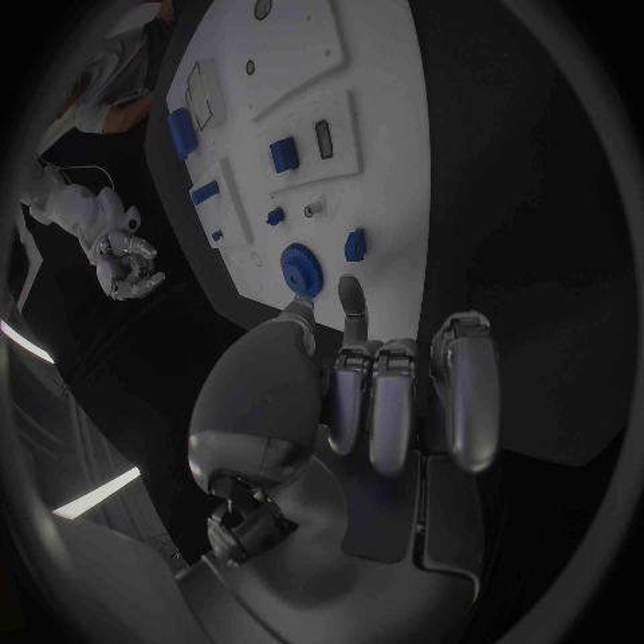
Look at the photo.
* **camera-to-pixel (213, 213) distance (centimeters):** 25.8
* **pixel (489, 306) range from camera (centimeters):** 12.3
* **closer to viewer pixel (259, 138) vs pixel (290, 295):** pixel (259, 138)
* **camera range to pixel (385, 291) (centimeters):** 18.1
* **closer one (pixel (313, 171), pixel (450, 226)):** pixel (450, 226)
* **distance from pixel (213, 213) to pixel (313, 171) (centimeters):** 21.8
* **pixel (259, 138) ↔ pixel (290, 295) distance (centimeters):** 19.1
